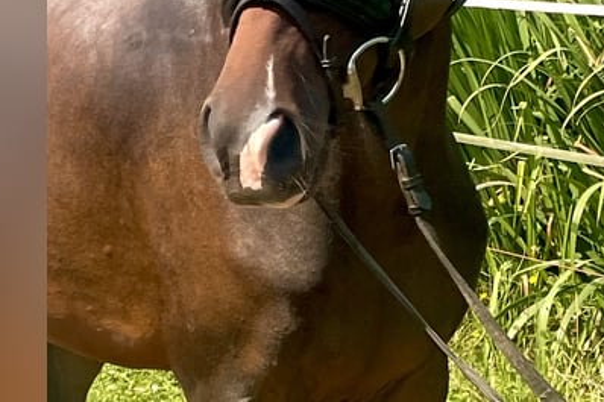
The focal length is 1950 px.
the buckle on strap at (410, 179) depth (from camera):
249 cm
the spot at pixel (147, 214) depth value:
275 cm
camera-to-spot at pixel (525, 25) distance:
268 cm
